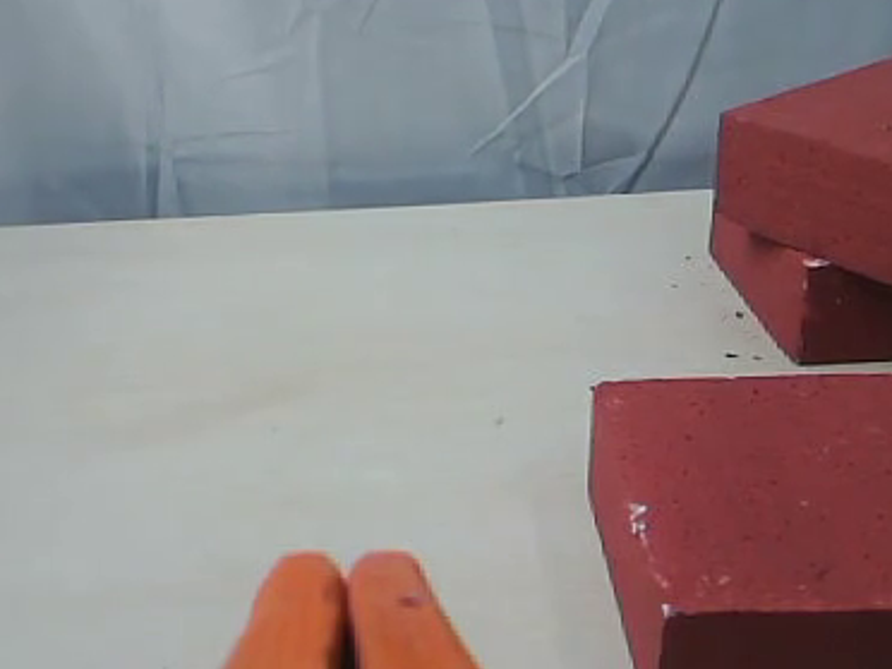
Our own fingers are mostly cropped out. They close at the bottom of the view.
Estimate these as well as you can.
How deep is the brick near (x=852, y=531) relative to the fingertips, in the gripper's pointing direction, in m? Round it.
0.20
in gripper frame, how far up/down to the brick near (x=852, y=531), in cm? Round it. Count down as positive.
10
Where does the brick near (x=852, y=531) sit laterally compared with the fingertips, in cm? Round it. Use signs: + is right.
15
